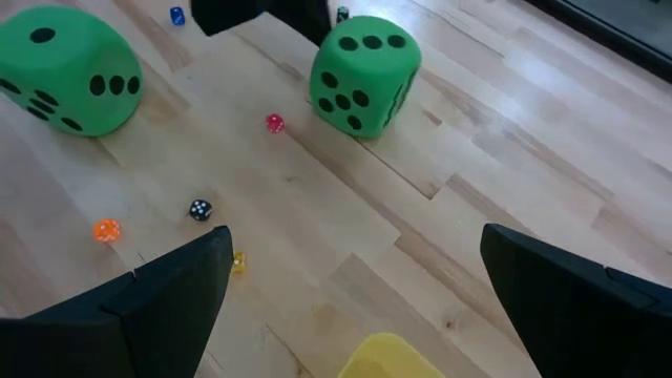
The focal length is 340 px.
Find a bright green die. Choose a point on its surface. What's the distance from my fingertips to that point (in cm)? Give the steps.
Where the fingertips would meet: pixel (368, 245), depth ≈ 10.9 cm
Bright green die: pixel (368, 61), depth ≈ 26.5 cm
Forward = object depth - fingertip depth = 26.5 - 10.9 = 15.6 cm
Right of the fingertips ≈ 1.5 cm
Down from the fingertips ≈ -11.6 cm
Straight-line distance = sqrt(forward^2 + right^2 + down^2) = sqrt(15.6^2 + 1.5^2 + (-11.6)^2) = 19.5 cm
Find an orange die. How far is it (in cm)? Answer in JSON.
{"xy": [106, 227], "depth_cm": 26.9}
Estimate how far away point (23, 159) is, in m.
0.301
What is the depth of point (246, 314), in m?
0.260
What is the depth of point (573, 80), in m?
0.416
